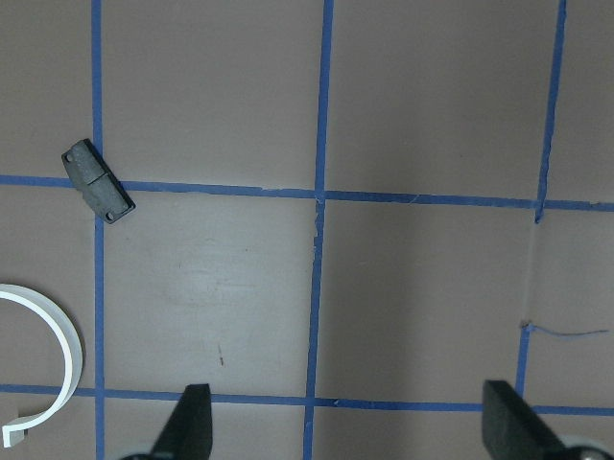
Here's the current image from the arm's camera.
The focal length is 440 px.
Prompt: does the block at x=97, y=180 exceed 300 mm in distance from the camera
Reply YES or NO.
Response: YES

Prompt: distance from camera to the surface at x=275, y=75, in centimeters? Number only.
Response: 46.9

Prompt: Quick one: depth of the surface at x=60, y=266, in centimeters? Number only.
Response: 49.3

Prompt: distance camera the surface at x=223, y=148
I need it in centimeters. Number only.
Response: 47.9

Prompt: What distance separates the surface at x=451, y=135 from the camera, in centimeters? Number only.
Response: 47.8

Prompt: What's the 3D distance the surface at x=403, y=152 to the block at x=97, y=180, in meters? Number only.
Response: 0.328

